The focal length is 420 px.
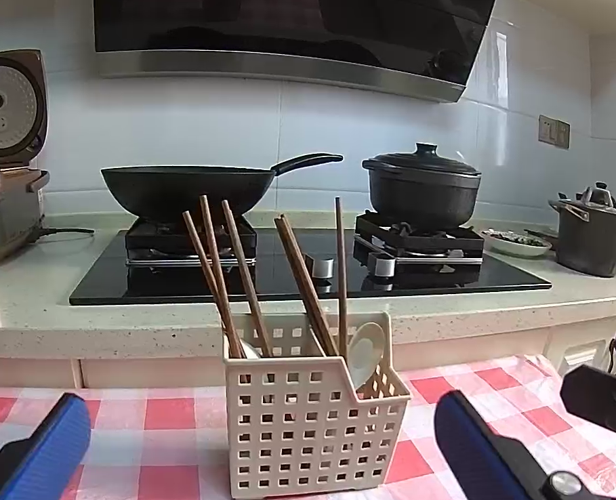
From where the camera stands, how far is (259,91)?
0.984 metres

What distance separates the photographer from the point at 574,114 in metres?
1.288

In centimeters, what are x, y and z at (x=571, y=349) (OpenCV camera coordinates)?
(53.1, 18.5, 69.8)

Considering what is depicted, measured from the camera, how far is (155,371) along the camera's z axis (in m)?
0.463

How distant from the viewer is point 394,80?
38.33 inches

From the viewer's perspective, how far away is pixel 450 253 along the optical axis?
31.58 inches

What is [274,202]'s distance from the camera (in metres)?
1.065

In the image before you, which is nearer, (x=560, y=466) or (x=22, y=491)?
(x=22, y=491)

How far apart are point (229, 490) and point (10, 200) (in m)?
0.639

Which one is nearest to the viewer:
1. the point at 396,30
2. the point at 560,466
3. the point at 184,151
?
the point at 560,466

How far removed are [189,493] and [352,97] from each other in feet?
3.245

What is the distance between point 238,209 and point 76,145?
0.517m

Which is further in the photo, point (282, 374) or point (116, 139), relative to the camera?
point (116, 139)

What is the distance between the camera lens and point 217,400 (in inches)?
18.30

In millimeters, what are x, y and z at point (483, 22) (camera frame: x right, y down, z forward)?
(453, -575, 877)

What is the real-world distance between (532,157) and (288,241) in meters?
1.250

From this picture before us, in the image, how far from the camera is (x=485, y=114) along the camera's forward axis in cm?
118.3

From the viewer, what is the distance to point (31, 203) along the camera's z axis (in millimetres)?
700

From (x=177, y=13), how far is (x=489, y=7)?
74.0cm

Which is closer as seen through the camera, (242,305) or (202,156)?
(242,305)

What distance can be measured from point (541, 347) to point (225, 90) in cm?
88.4

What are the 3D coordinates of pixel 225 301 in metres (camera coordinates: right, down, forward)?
(-0.062, 0.039, 0.311)

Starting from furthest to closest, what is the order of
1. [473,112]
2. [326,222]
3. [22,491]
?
[473,112]
[326,222]
[22,491]
